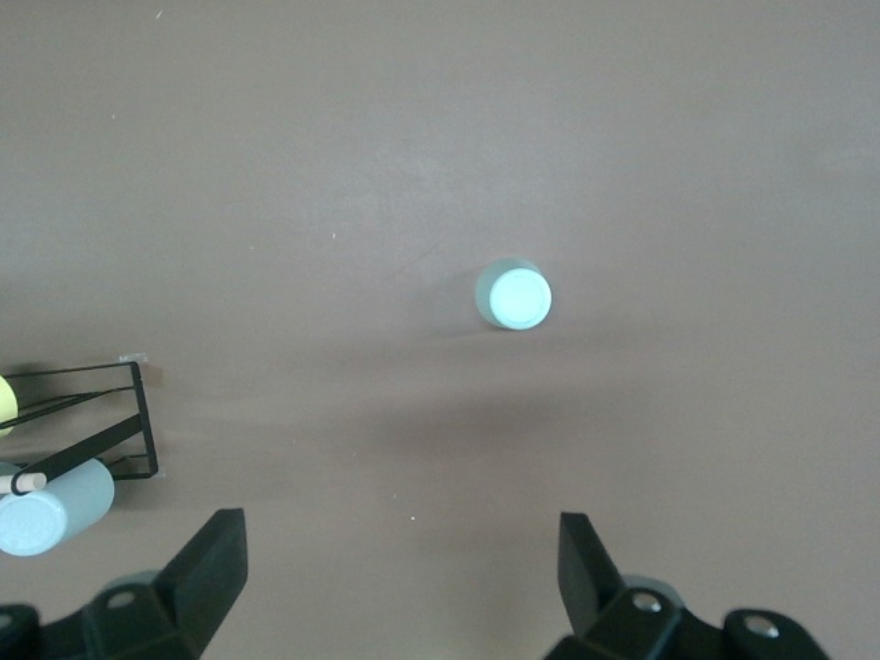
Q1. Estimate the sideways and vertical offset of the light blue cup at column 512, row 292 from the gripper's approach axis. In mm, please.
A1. right 75, up 59

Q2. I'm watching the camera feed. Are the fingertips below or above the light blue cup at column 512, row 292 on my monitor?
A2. below

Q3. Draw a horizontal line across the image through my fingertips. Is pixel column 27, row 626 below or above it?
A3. below

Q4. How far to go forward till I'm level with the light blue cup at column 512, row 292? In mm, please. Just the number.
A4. 321

